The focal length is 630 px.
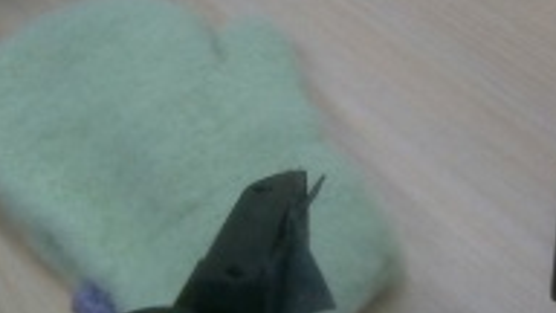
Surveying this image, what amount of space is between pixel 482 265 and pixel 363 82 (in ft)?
0.207

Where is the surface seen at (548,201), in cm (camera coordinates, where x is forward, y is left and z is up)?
(14.5, -6.6, -1.1)

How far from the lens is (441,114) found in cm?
16.5

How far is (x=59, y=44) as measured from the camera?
0.170 meters

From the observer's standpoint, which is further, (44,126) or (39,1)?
(39,1)

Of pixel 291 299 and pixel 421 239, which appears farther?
pixel 421 239

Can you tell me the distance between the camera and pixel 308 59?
0.610 ft

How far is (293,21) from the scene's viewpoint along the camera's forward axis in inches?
7.69

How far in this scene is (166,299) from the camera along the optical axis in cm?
12.7

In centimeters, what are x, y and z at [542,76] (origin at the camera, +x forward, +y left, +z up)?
(16.5, -7.3, 2.2)

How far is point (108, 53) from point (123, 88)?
0.012m

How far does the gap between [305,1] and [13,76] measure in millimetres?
85

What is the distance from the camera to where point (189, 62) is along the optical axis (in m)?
0.160

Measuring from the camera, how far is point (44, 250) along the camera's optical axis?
0.526ft

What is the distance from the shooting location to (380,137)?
6.54 inches

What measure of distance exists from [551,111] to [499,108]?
0.045 feet

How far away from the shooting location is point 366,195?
0.140 metres

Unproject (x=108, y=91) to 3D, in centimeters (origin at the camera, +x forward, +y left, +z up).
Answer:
(15.9, 4.0, 1.5)

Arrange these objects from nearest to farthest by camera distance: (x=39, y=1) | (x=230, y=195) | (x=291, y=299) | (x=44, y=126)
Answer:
(x=291, y=299)
(x=230, y=195)
(x=44, y=126)
(x=39, y=1)

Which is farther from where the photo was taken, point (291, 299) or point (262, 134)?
point (262, 134)

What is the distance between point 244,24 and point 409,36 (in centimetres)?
4.7

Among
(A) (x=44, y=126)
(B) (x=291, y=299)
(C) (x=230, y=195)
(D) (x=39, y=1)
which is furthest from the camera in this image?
(D) (x=39, y=1)

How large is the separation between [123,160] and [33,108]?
0.032 m
